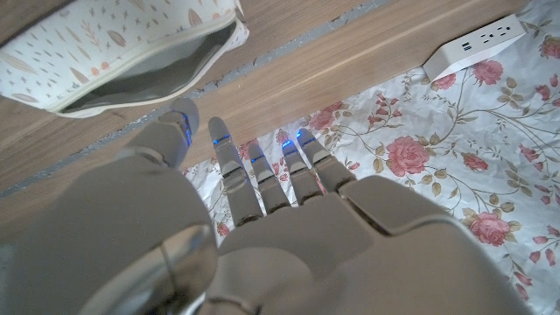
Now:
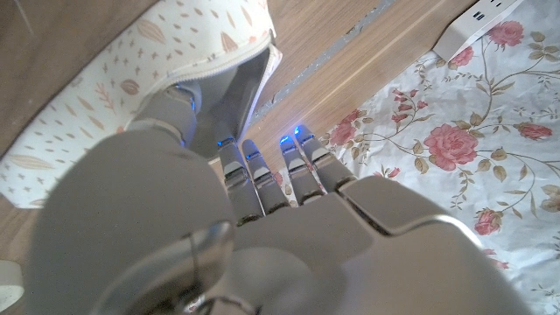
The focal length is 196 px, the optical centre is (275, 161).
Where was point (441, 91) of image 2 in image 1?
[417, 107]
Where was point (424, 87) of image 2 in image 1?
[405, 99]
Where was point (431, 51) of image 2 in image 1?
[421, 67]
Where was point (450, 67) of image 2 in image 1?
[432, 87]
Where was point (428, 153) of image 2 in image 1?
[387, 157]
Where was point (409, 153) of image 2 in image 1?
[372, 153]
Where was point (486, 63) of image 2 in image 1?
[462, 93]
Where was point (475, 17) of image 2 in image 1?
[463, 47]
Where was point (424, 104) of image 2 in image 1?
[399, 114]
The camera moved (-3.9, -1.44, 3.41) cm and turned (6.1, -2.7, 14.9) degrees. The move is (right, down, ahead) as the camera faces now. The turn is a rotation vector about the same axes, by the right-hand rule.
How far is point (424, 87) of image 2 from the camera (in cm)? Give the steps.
In image 1: (405, 99)
Lens distortion: small, but non-square pixels can throw off triangulation
Depth by eye ~ 42.7 cm
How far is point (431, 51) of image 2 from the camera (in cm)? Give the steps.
In image 1: (421, 67)
Lens distortion: small, but non-square pixels can throw off triangulation
Depth by eye ~ 44.1 cm
